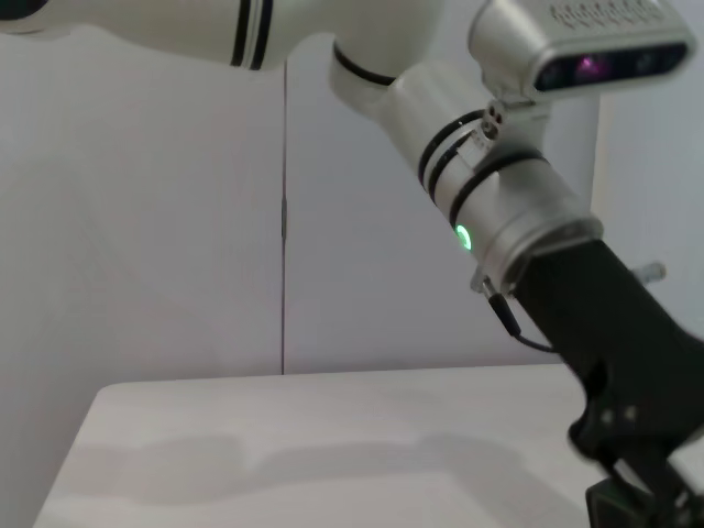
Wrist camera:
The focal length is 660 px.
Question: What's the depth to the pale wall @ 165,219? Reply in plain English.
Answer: 0.686m from the camera.

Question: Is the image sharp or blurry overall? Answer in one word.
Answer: Blurry

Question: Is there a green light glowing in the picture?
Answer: Yes, a small green light is glowing.

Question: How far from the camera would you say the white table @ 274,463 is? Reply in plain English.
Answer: I'd say 0.517m.

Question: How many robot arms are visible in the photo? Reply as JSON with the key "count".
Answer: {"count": 1}

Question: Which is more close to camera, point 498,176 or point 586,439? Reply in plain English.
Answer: Point 586,439 is nearer the lens.

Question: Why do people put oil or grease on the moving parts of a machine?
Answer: It reduces friction and wear so that the parts move smoothly.

